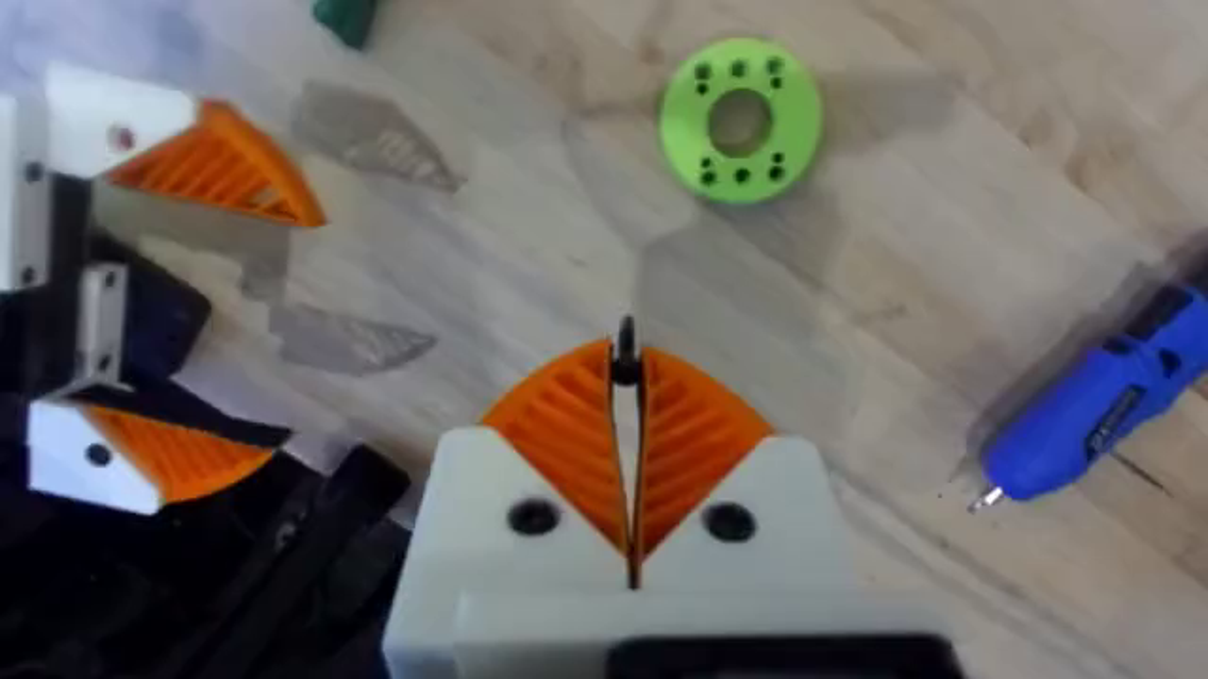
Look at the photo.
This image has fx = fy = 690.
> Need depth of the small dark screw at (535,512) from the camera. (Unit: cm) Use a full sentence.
The distance between the lens and the small dark screw at (535,512) is 13.9 cm.
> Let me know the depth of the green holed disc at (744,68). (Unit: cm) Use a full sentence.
The distance between the lens and the green holed disc at (744,68) is 38.3 cm.
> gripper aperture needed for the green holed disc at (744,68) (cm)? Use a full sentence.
The width across the green holed disc at (744,68) works out to 9.0 cm.
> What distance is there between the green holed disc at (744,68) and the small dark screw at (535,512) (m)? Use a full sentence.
The distance from the green holed disc at (744,68) to the small dark screw at (535,512) is 0.317 m.
